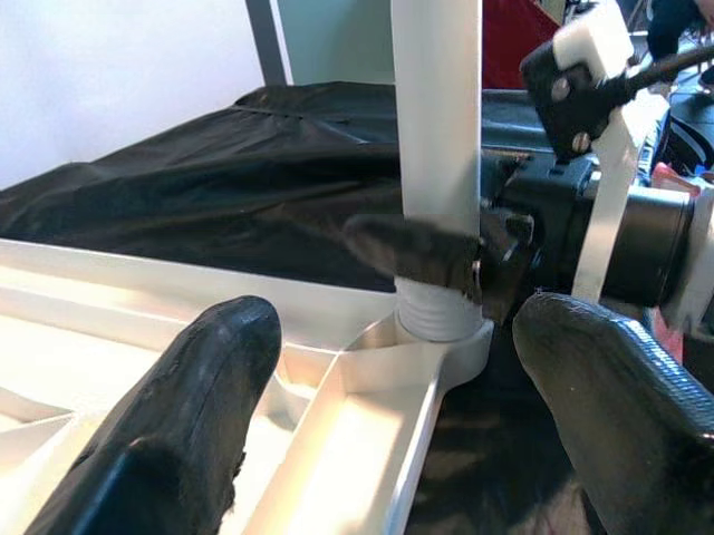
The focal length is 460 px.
[request] Tell me how far into the scene the point at column 543, row 253 sits, measured from the camera. In inches, please.
[reply] 7
[request] Tell me how far into the scene the point at column 592, row 21 sits, measured from the camera. In inches, please.
[reply] 6
[request] Tell me how far into the scene the point at column 692, row 308 sits, measured from the camera. In inches, please.
[reply] 6
